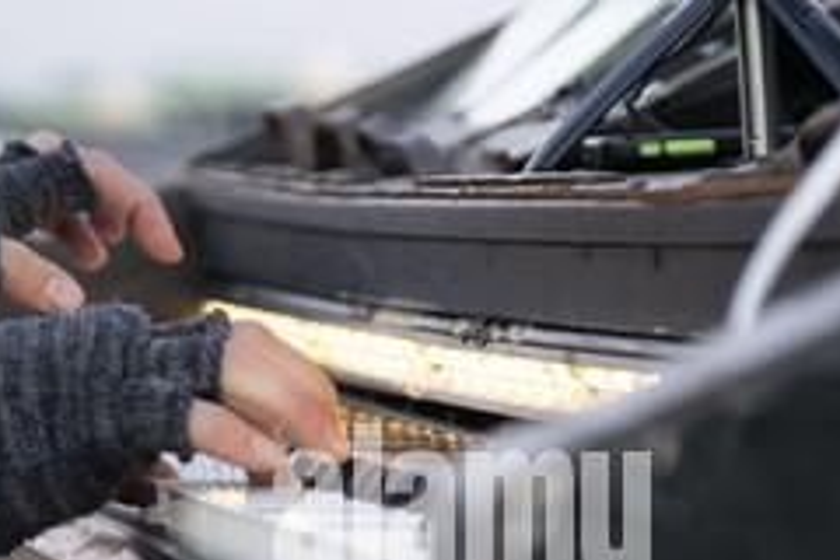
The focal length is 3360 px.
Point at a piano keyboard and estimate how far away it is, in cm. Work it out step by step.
Pixel: (316, 526)
Endpoints: (155, 519), (425, 530)
Size in the image = √((425 − 155)² + (530 − 519)²) = 270 px
Physical size ≈ 15.0 cm
Distance = focal length × physical size / size in the image = 3360 × 15.0 / 270 = 186.7 cm
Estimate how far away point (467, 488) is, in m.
1.53
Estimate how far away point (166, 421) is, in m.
1.86
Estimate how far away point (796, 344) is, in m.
1.50
